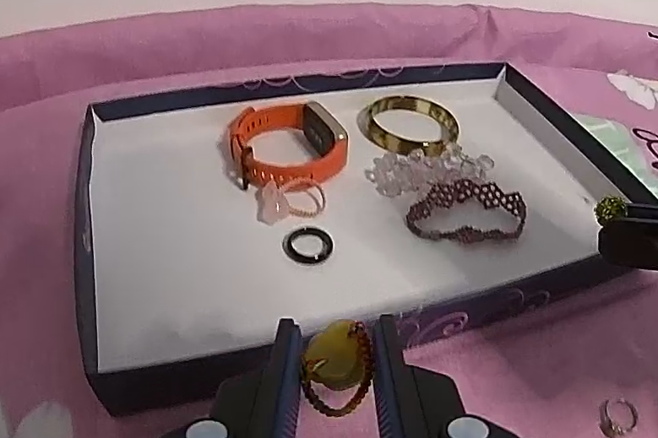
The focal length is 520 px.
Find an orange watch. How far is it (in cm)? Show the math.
Position in the image: (325, 135)
Endpoints: (230, 148), (347, 140)
Size in pixels = √((347 − 230)² + (148 − 140)²) = 117 px
Physical size ≈ 6.4 cm
Distance = focal length × physical size / size in pixels = 520 × 6.4 / 117 = 28.4 cm
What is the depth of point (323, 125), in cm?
29.1
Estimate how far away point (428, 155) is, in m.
0.311
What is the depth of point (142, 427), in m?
0.171
